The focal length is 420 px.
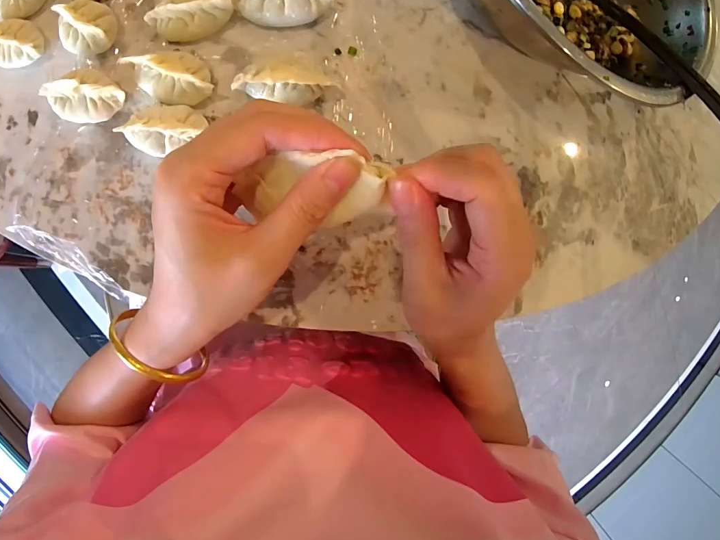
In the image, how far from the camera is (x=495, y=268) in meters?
0.177

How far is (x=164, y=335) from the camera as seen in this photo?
0.185m

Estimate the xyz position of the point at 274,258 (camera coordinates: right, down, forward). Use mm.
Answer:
(-34, -5, 168)

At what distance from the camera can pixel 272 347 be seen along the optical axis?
0.307 metres

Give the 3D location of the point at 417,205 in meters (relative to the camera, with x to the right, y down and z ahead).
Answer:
(0.026, -0.028, 0.182)

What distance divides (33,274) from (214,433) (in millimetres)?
1024

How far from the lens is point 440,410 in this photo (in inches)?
10.46

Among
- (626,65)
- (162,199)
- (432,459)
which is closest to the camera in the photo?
(162,199)

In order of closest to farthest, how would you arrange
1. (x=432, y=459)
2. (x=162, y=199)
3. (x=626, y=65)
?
(x=162, y=199)
(x=432, y=459)
(x=626, y=65)

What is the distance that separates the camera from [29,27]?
0.187 metres

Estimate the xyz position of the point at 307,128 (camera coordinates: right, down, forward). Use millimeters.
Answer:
(-20, -56, 160)

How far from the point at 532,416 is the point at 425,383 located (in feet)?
3.956

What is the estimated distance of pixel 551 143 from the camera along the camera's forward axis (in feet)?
0.945

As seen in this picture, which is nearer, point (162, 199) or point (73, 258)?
point (162, 199)

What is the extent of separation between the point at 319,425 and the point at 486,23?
0.290m

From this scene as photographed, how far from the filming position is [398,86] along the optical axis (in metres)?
0.260

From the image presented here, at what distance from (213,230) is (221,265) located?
1.5cm

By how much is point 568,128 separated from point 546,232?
8.3 cm

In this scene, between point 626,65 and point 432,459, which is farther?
point 626,65

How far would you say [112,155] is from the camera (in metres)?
0.237

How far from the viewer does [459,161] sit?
0.571 ft

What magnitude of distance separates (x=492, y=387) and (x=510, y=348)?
3.266ft
